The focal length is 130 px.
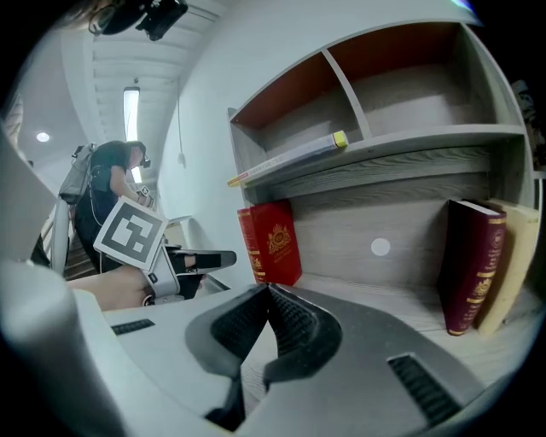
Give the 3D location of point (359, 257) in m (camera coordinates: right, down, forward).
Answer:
(0.243, 0.107, 0.311)

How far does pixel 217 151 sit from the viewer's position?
0.634 m

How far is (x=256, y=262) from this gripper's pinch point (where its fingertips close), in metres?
0.210

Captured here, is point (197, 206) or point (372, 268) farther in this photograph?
point (197, 206)

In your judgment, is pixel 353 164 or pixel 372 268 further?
pixel 372 268

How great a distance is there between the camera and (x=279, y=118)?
0.350 m

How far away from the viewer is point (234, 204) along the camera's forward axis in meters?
0.640

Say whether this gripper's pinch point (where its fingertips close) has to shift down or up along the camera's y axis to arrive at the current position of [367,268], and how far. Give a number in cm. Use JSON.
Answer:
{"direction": "down", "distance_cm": 8.6}

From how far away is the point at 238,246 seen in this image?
0.711 metres

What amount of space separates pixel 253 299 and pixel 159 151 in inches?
138.09

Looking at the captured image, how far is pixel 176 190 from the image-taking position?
55.93 inches

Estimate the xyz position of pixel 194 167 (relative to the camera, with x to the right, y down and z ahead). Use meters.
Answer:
(-0.603, -0.400, 0.878)

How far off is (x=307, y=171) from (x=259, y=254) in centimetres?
22.3

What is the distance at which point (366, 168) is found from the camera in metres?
0.238

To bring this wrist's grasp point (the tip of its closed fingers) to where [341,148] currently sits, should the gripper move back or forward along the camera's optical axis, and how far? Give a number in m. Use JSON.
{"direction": "forward", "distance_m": 0.062}

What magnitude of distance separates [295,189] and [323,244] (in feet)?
0.619

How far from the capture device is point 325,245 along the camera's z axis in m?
0.371

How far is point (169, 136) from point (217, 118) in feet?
4.842

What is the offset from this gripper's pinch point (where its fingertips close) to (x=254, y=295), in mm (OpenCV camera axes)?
(-6, 5, -17)

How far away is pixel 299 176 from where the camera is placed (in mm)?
333

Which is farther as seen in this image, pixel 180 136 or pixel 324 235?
pixel 180 136

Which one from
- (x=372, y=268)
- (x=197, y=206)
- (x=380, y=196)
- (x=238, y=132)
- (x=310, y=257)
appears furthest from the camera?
(x=197, y=206)

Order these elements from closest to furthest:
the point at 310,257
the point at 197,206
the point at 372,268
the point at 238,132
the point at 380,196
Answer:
the point at 380,196 < the point at 372,268 < the point at 238,132 < the point at 310,257 < the point at 197,206

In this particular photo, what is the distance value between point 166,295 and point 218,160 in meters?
0.699

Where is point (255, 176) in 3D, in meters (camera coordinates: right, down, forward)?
(-0.035, -0.089, 0.261)

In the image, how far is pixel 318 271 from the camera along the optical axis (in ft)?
1.331

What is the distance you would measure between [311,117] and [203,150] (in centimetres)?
74.0
